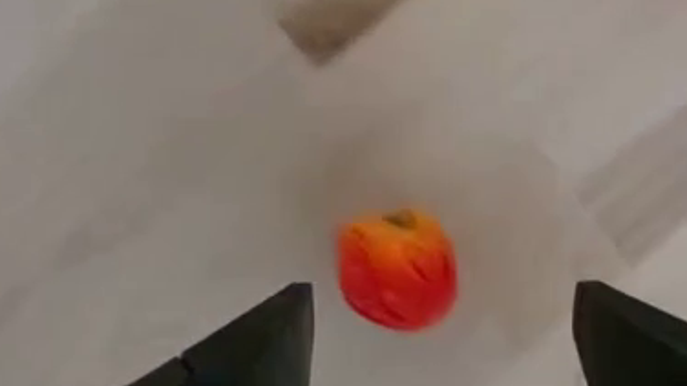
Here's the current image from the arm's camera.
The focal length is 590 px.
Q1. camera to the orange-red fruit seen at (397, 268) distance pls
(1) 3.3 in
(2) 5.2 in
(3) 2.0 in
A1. (2) 5.2 in

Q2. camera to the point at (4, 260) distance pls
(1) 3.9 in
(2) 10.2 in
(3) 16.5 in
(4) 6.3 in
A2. (4) 6.3 in

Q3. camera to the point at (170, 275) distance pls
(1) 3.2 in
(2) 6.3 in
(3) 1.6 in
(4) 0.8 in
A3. (2) 6.3 in

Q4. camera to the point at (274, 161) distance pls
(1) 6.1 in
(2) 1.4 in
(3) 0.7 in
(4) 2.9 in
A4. (1) 6.1 in

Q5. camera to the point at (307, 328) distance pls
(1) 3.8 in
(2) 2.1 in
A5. (1) 3.8 in

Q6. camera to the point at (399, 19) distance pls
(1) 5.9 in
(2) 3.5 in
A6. (1) 5.9 in

